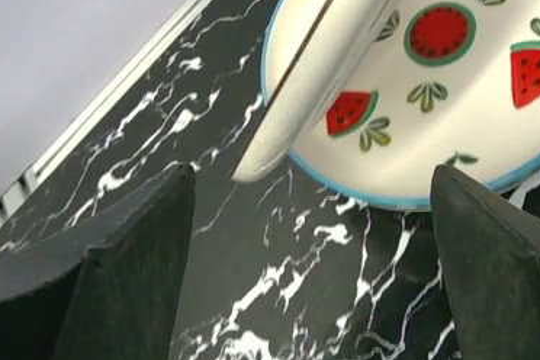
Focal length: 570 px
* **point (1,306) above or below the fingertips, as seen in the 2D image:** below
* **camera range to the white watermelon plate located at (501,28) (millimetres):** 301
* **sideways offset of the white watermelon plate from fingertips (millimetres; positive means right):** 100
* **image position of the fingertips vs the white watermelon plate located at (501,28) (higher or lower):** lower
